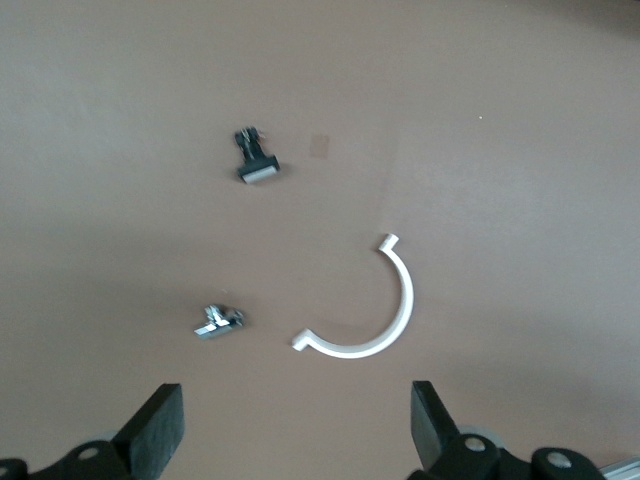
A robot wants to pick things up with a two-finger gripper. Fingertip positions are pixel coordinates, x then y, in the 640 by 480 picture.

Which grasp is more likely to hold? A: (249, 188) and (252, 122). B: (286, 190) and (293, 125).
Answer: A

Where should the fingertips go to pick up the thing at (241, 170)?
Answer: [[242, 124], [264, 184]]

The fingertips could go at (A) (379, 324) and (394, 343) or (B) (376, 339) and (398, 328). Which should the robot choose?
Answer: A

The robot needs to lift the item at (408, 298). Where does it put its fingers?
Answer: [[381, 323], [399, 338]]

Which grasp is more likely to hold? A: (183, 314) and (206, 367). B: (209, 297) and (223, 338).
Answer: B

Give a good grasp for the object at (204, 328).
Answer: [[210, 297], [225, 338]]

